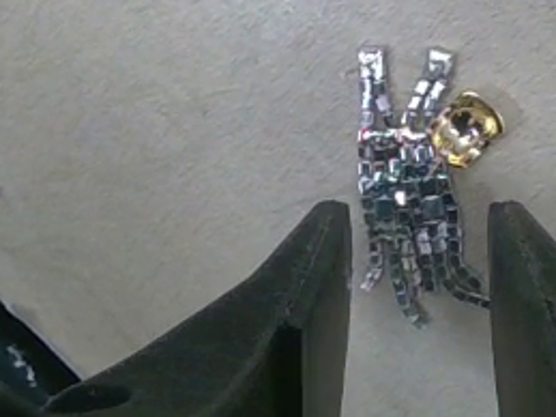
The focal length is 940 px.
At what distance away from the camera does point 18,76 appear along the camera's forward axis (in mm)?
182

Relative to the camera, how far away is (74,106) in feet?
0.589

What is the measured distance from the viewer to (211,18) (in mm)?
163

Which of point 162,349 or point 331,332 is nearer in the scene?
point 162,349

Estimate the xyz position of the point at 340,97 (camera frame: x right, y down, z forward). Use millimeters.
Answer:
(11, -19, 159)

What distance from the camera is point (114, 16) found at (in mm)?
170

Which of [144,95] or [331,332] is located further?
[144,95]

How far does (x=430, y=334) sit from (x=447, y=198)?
2.6 cm

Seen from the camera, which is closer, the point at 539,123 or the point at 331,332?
the point at 331,332

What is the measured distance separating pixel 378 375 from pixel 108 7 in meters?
0.082

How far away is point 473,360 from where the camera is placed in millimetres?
165

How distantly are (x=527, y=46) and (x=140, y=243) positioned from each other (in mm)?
82

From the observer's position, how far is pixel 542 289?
0.101 m

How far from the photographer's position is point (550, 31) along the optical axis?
0.465ft

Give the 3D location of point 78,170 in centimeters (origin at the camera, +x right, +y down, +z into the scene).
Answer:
(-3.7, -0.7, 18.4)

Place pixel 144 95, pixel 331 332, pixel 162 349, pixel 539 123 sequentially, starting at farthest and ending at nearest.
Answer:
pixel 144 95 > pixel 539 123 > pixel 331 332 > pixel 162 349

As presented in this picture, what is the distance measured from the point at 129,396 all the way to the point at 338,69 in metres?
0.091

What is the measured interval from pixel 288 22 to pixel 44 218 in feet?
0.213

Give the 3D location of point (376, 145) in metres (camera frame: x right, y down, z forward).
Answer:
(0.017, -0.011, 0.158)

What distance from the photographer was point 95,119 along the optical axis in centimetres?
17.9

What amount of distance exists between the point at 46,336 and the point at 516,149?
104 mm

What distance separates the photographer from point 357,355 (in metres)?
0.174

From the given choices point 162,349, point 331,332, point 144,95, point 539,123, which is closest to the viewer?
point 162,349
